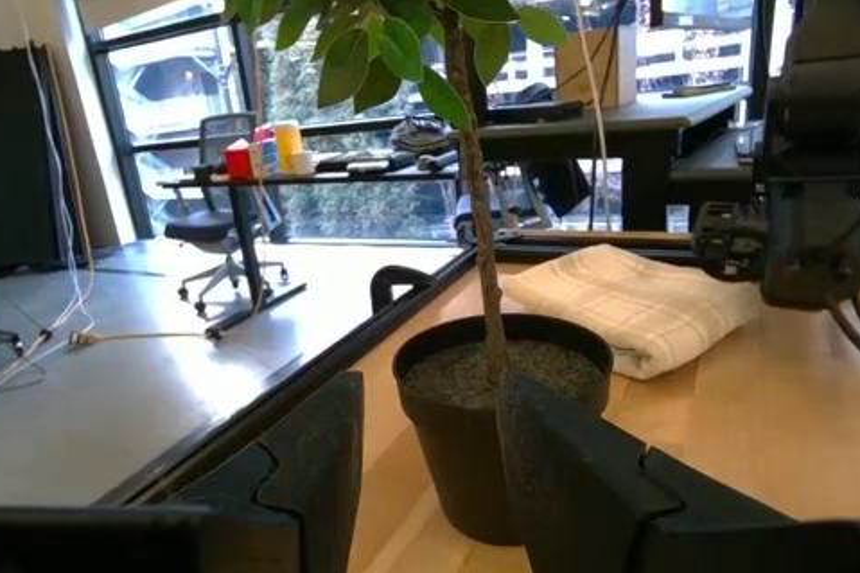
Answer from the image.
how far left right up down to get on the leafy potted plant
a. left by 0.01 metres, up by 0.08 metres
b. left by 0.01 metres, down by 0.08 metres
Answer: a.
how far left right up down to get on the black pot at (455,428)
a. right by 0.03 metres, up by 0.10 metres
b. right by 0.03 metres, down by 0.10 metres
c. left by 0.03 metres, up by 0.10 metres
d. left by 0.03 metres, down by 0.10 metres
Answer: b.
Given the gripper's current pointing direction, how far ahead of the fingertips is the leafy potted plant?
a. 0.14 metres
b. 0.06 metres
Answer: a.
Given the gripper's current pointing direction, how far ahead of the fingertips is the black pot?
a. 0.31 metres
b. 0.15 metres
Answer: b.
